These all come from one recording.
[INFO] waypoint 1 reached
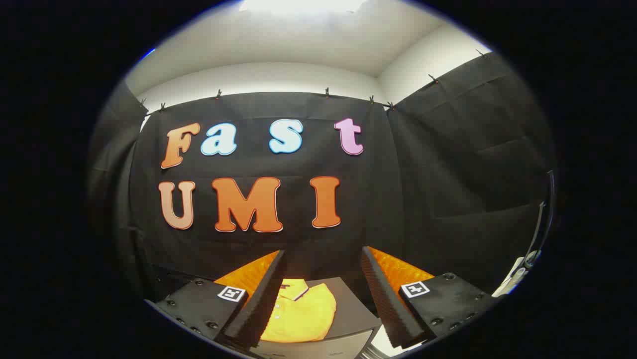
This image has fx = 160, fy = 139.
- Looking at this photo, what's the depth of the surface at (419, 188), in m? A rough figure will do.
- ~0.84 m
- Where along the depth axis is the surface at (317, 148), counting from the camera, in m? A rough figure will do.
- ~0.90 m
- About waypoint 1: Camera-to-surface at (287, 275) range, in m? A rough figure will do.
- ~0.76 m
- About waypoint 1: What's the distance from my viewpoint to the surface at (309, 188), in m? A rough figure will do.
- ~0.85 m
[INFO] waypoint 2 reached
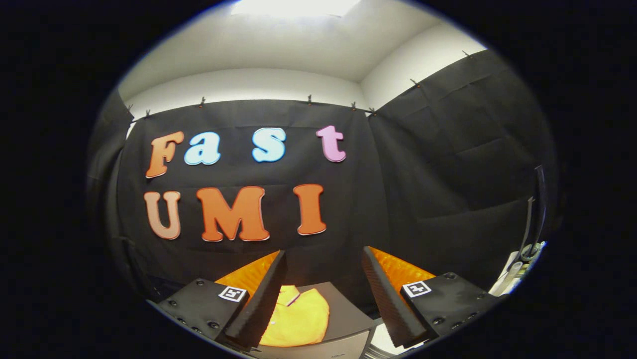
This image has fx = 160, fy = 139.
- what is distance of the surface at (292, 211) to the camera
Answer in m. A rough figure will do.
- ~0.83 m
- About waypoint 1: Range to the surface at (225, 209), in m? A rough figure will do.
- ~0.73 m
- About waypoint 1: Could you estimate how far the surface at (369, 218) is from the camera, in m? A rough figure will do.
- ~0.90 m
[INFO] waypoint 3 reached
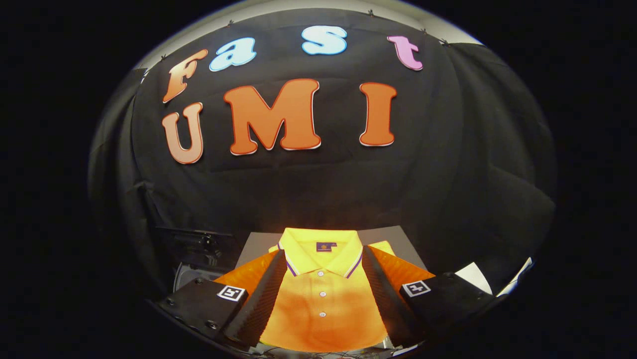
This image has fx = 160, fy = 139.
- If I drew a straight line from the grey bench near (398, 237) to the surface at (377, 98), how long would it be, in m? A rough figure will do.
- ~0.57 m
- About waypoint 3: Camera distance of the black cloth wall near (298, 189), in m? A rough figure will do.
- ~0.71 m
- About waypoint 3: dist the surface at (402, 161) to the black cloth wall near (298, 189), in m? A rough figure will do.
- ~0.49 m
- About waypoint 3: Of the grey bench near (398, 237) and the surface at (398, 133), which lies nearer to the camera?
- the grey bench near (398, 237)
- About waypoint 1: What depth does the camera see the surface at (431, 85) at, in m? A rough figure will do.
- ~0.66 m
